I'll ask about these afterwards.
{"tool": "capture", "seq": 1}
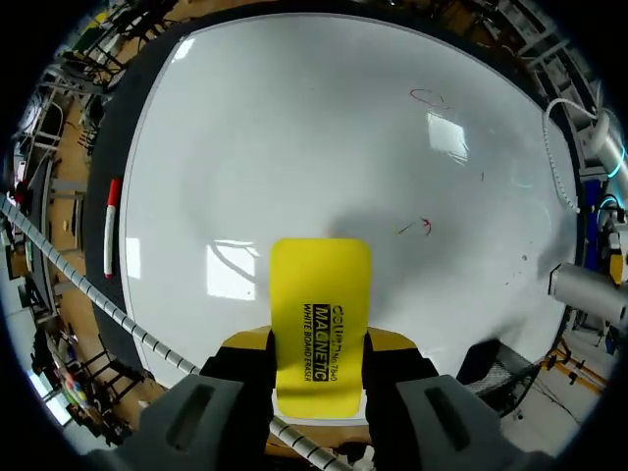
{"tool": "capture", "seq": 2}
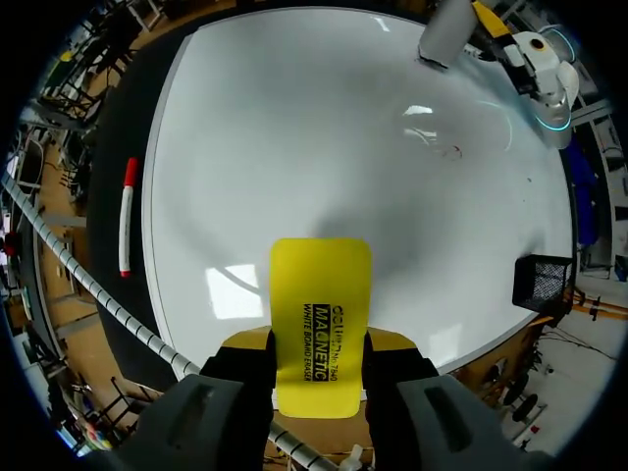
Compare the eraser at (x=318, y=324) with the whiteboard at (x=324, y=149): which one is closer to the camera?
The eraser is closer to the camera.
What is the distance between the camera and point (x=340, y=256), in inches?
That's 3.6 inches.
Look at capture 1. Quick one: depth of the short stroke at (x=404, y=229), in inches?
Estimated at 7.2 inches.
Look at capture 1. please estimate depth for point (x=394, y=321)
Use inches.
Close to 7.4 inches.
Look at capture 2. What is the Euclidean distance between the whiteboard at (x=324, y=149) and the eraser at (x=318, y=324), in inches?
roughly 6.1 inches
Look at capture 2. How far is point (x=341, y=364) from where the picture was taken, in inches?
I'd estimate 3.5 inches.
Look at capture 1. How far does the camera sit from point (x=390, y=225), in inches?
Around 7.2 inches.
